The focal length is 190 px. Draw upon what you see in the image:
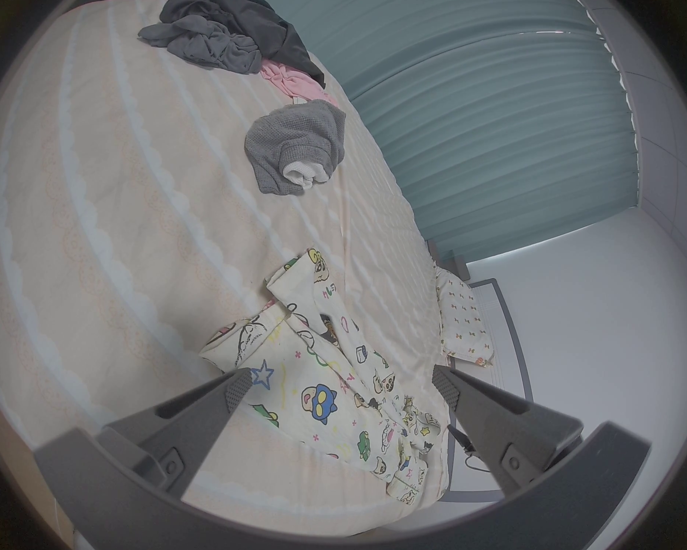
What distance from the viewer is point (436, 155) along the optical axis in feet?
3.869

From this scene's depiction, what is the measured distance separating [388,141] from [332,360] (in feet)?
4.924

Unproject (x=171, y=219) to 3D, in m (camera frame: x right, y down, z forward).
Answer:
(-0.148, -0.048, 0.126)

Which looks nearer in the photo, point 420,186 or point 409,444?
point 409,444

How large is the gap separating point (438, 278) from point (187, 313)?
137.0 centimetres

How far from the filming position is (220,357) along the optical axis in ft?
0.407

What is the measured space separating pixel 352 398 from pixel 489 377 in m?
1.116

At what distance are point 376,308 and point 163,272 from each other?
0.347 m

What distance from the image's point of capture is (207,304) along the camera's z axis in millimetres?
139

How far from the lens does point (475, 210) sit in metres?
1.355

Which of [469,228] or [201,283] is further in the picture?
[469,228]

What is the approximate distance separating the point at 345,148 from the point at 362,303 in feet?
1.597

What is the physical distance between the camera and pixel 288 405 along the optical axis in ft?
0.515

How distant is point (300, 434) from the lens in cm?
15.7

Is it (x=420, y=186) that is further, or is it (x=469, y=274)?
(x=469, y=274)

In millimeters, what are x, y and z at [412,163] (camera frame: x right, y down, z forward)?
(520, -836, 1269)

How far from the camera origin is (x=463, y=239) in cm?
157.1

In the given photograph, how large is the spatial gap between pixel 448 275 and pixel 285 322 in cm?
133.5

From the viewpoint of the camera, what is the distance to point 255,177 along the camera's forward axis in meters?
0.221

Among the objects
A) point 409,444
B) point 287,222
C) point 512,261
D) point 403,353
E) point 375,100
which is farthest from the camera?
point 512,261

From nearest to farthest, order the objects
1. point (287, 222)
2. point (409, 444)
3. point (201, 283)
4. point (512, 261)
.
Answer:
point (201, 283), point (287, 222), point (409, 444), point (512, 261)

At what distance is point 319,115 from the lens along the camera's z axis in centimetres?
22.2

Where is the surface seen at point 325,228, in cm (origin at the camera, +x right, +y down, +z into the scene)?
(-2.9, -7.7, 31.2)
